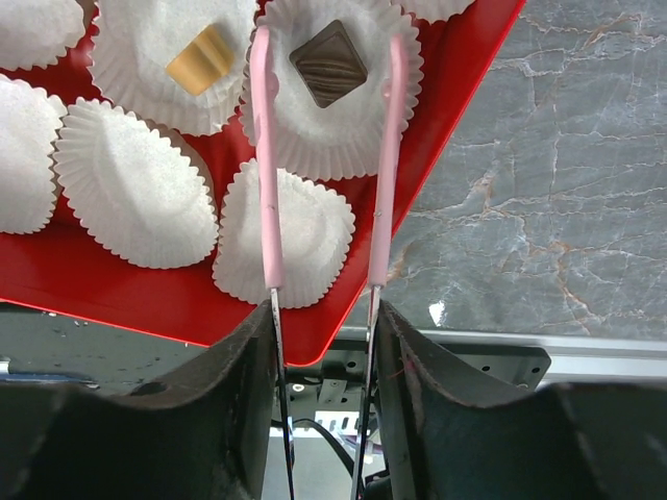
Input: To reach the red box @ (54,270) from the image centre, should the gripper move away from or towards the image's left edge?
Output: towards
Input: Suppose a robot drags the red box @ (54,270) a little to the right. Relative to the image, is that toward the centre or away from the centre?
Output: toward the centre
